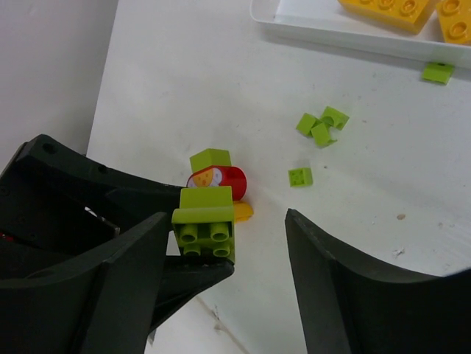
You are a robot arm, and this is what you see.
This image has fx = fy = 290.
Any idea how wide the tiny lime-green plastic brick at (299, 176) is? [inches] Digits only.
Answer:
0.8
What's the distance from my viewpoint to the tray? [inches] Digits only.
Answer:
10.0
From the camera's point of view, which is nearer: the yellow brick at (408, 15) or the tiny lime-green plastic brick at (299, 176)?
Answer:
yellow brick
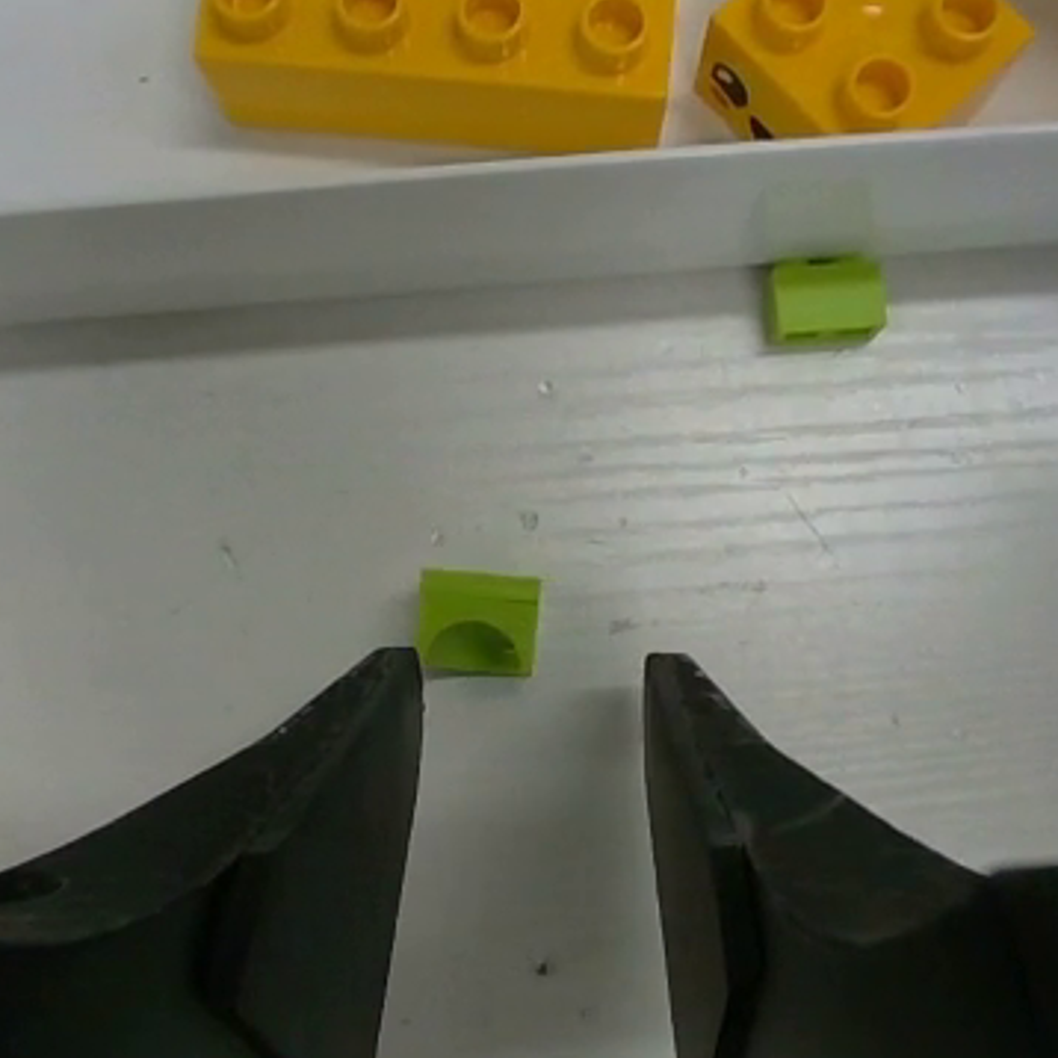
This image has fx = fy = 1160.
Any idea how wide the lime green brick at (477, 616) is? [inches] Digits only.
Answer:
0.6
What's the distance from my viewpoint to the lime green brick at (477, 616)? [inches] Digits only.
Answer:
6.2
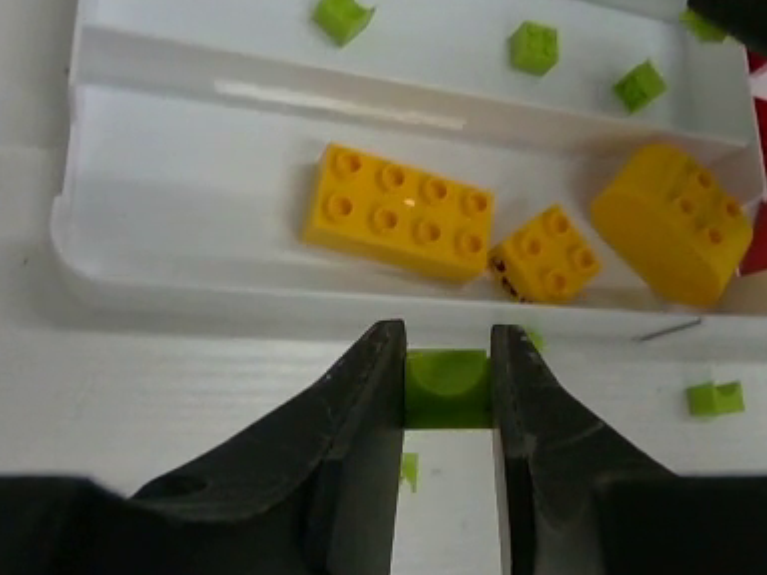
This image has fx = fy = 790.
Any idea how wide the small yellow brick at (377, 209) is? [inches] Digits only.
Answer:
1.4
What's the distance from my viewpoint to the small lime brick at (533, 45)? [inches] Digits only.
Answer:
12.8
